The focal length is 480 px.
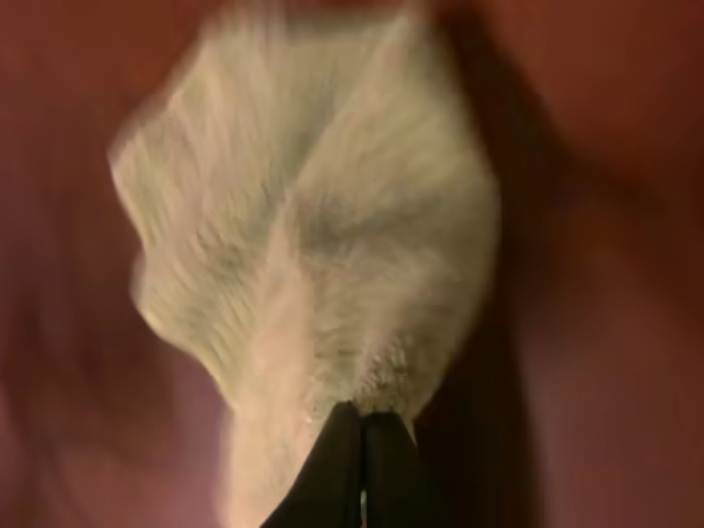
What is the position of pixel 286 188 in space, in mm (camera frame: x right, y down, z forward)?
(-28, -33, 207)

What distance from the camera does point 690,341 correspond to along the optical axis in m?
0.153

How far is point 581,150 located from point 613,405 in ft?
0.293

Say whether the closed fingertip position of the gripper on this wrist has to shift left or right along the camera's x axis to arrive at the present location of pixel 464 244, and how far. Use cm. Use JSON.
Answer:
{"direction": "right", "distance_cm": 4.1}

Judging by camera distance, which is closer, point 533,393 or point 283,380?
point 533,393

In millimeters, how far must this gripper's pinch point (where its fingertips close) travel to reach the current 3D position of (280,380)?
121

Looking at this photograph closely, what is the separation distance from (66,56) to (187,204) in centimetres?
12.6

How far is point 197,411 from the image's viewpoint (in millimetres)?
244

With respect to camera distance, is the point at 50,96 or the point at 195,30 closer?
the point at 195,30

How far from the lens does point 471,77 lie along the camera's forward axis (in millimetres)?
177

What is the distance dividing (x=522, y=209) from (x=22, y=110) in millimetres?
297

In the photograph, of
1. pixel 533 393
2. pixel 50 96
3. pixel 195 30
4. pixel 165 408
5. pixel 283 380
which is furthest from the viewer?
pixel 50 96

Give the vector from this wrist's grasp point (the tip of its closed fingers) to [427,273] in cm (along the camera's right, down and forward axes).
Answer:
(2.8, -3.1, 8.4)

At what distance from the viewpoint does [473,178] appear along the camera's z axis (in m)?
0.177

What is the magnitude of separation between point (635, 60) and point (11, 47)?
0.339 meters

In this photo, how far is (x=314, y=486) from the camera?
62mm

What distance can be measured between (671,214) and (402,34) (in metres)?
0.116

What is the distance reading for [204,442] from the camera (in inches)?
9.58

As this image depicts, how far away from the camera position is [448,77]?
0.180m

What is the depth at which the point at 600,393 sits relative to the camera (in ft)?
0.542

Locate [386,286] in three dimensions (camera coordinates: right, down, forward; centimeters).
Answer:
(1.3, 0.9, 18.1)

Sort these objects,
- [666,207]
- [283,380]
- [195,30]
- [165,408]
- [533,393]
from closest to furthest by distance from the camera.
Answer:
1. [666,207]
2. [533,393]
3. [283,380]
4. [195,30]
5. [165,408]

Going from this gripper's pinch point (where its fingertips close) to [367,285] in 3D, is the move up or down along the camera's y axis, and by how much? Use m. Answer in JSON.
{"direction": "up", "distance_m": 0.026}

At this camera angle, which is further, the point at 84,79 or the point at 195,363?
the point at 84,79

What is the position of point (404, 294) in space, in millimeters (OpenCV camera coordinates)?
(20, 11, 179)

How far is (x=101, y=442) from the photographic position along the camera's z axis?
0.907 feet
